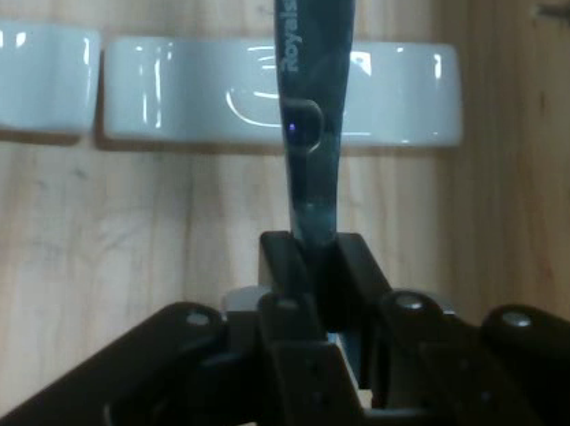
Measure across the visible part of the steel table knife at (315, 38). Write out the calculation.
Actual size ≈ 1.5 cm
Edges: (275, 38), (351, 38)
Apparent size = 351 − 275 = 76 px
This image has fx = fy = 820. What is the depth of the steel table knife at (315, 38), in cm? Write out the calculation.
Depth = focal length × actual size ÷ apparent size = 820 × 1.5 ÷ 76 = 16.2 cm
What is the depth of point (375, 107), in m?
0.263
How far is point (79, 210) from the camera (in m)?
0.256
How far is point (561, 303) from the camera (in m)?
0.243
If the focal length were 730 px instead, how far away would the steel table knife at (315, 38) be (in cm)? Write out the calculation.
Depth = focal length × actual size ÷ apparent size = 730 × 1.5 ÷ 76 = 14.4 cm
